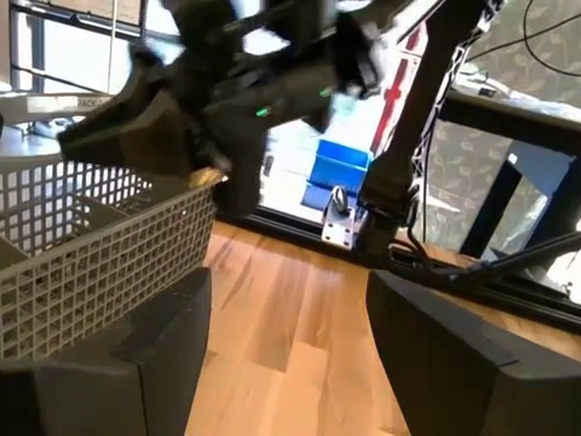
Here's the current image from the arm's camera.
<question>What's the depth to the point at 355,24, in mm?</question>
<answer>306 mm.</answer>
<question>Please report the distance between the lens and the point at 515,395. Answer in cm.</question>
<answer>5.7 cm.</answer>
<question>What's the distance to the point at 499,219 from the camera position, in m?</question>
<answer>1.369 m.</answer>
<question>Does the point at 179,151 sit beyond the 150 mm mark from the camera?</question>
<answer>Yes.</answer>
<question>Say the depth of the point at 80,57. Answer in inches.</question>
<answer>106.7 in.</answer>
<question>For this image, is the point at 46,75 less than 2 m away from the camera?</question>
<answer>No.</answer>
